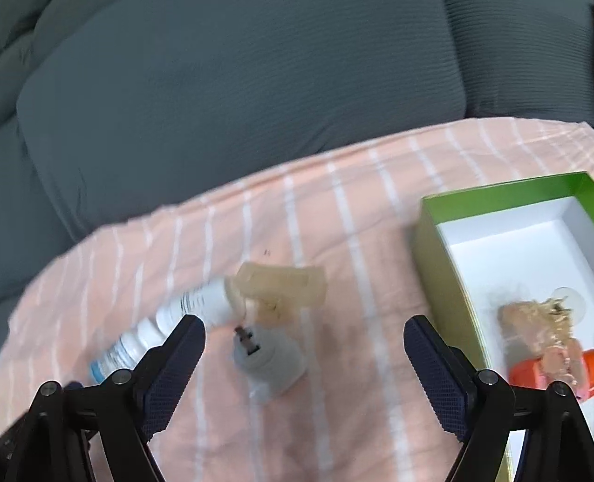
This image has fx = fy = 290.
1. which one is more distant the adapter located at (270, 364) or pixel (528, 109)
pixel (528, 109)
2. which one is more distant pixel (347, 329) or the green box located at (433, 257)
pixel (347, 329)
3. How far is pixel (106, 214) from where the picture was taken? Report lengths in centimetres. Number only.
34.1
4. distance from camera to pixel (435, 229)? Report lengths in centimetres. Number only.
16.5
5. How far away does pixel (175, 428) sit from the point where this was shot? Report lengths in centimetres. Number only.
19.3
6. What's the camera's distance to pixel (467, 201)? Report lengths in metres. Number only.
0.182
